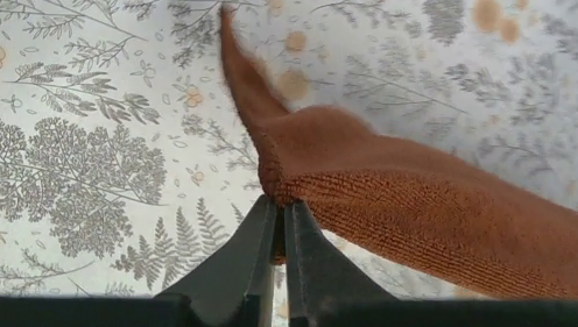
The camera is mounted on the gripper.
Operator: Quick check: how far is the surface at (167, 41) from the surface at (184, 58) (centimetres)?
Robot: about 1.9 centimetres
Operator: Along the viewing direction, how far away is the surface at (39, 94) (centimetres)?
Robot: about 35.9 centimetres
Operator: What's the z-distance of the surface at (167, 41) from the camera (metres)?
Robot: about 0.393 metres
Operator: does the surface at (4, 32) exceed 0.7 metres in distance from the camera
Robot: nope
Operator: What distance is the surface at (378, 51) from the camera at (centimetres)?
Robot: about 48.5 centimetres
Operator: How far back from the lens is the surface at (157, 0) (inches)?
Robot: about 15.2 inches
